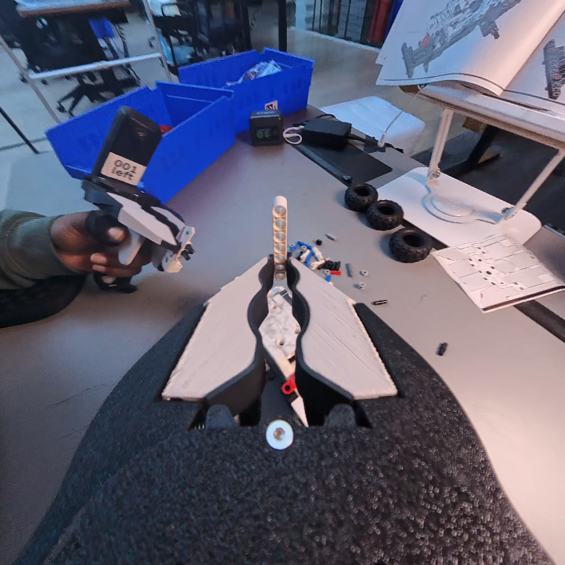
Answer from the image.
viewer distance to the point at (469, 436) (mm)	55
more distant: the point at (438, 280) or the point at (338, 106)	point at (338, 106)
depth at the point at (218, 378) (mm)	68
